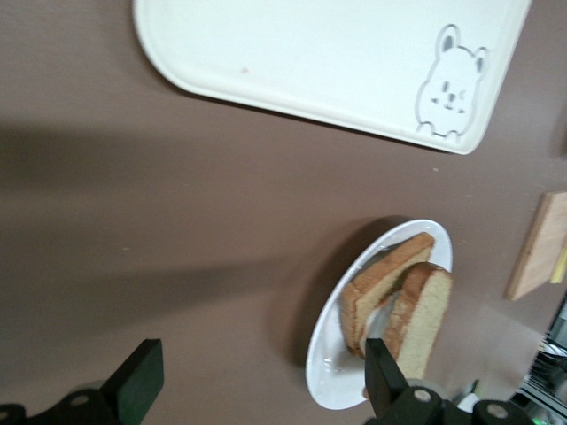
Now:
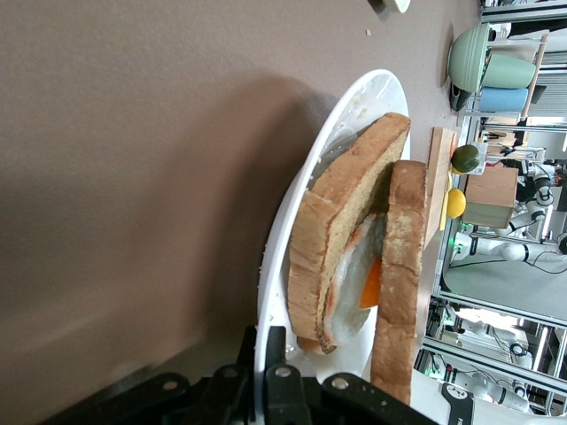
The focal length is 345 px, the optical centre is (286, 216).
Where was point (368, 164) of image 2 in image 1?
[390, 270]
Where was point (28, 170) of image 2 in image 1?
[251, 279]
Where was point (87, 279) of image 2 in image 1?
[259, 308]
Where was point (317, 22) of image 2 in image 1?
[383, 187]
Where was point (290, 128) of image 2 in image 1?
[356, 243]
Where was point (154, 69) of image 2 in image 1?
[291, 241]
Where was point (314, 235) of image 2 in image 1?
[349, 305]
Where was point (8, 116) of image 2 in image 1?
[250, 267]
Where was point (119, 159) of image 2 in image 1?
[275, 272]
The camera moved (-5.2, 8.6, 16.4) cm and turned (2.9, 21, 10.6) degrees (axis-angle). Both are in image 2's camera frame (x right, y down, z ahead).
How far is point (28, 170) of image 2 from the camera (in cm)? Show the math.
Same point in image 1: (251, 279)
Lens distortion: small
Corrected for the turn = (251, 279) rotated by (-2.9, -21, -10.6) degrees = (128, 324)
Disparity in y = 324 − 170 = 154 px
Pixels from centre = 324 − 216 = 108 px
Depth = (focal length × move down − pixels from centre × move ahead) ÷ disparity = (345 × 8.6 − 108 × 16.4) ÷ 154 = (2967 − 1771.2) ÷ 154 = 1195.8 ÷ 154 = 7.8 cm
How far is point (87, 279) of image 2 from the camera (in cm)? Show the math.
Same point in image 1: (259, 308)
Lens distortion: small
Corrected for the turn = (259, 308) rotated by (-2.9, -21, -10.6) degrees = (143, 353)
Disparity in y = 353 − 279 = 74 px
Pixels from centre = 353 − 216 = 137 px
Depth = (focal length × move down − pixels from centre × move ahead) ÷ disparity = (345 × 8.6 − 137 × 16.4) ÷ 74 = (2967 − 2246.8) ÷ 74 = 720.2 ÷ 74 = 9.7 cm
